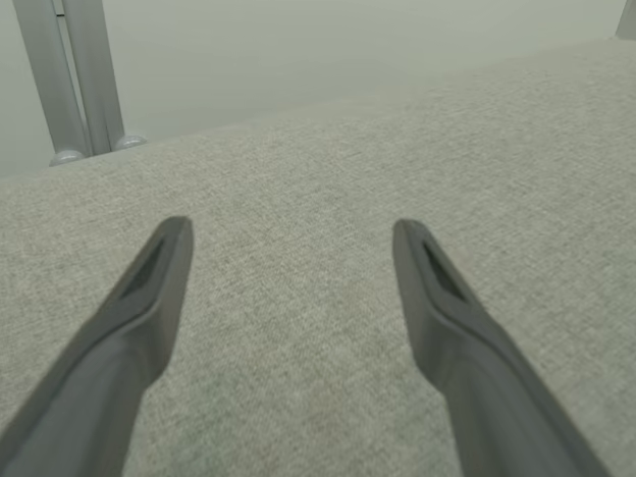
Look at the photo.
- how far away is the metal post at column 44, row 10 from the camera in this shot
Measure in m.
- 0.42 metres
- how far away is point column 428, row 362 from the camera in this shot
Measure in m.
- 0.09 metres
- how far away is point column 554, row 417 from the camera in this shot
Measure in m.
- 0.07 metres
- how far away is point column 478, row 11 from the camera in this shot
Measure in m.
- 0.73 metres
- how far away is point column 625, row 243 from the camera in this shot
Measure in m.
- 0.19 metres
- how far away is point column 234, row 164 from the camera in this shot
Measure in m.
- 0.23 metres
